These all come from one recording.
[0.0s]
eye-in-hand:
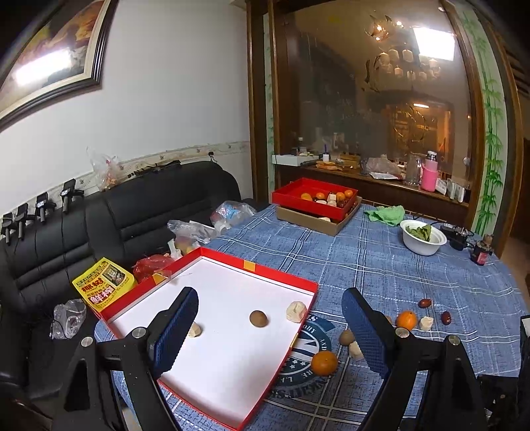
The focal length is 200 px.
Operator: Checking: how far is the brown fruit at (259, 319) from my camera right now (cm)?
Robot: 27 centimeters or so.
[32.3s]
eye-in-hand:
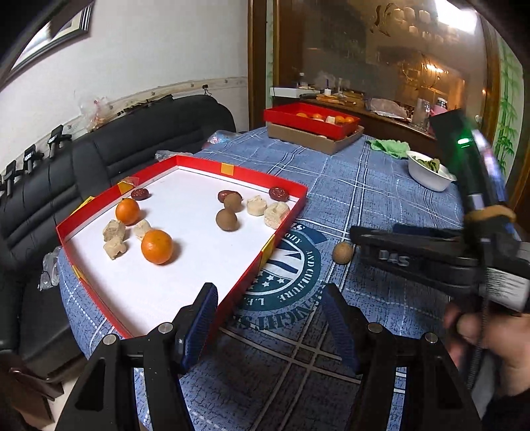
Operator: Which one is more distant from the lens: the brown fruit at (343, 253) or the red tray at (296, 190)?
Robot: I think the red tray.
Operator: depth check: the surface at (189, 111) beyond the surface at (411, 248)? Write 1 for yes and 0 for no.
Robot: 1
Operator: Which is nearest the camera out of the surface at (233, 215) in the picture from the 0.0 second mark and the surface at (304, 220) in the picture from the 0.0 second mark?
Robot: The surface at (304, 220) in the picture from the 0.0 second mark.
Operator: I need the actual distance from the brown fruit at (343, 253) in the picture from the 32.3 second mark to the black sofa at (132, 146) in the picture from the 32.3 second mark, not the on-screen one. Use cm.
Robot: roughly 116 centimeters
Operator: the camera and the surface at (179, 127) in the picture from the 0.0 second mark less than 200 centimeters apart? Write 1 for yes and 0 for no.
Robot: 1
